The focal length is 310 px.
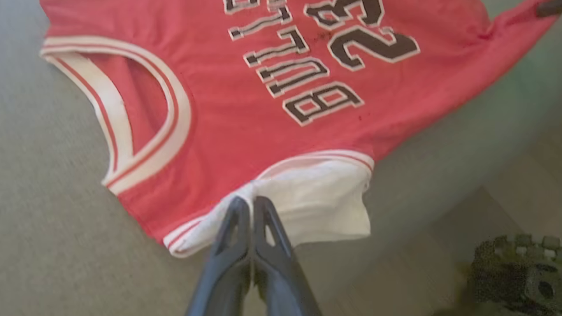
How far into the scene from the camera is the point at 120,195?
19.8cm

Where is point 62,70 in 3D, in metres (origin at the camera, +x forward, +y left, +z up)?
(0.232, 0.178, 0.072)

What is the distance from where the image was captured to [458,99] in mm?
267

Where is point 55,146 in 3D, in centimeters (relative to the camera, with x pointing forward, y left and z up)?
(20.8, 16.4, 0.9)

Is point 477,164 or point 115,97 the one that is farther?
point 477,164

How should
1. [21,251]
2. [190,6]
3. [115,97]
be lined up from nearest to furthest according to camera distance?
[21,251], [115,97], [190,6]

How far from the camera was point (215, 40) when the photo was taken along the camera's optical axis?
0.854 feet

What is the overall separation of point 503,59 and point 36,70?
40.4cm

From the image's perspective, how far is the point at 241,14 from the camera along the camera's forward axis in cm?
27.7

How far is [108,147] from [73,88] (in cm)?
6.2

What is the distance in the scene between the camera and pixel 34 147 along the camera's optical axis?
20.5cm

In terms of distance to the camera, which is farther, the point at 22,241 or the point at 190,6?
the point at 190,6

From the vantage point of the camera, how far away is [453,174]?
0.30 m

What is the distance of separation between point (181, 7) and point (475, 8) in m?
0.31

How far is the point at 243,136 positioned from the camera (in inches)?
9.33

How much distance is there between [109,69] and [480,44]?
0.35 m

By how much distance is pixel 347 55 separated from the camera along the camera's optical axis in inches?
11.36

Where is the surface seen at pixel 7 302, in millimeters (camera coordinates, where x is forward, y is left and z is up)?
(173, 171, -91)

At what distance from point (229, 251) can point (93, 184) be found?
0.560ft

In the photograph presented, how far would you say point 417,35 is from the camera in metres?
0.31

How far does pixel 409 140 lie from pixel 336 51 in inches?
4.08

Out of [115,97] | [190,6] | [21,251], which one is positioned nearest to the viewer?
[21,251]

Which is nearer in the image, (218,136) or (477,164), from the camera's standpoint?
(218,136)
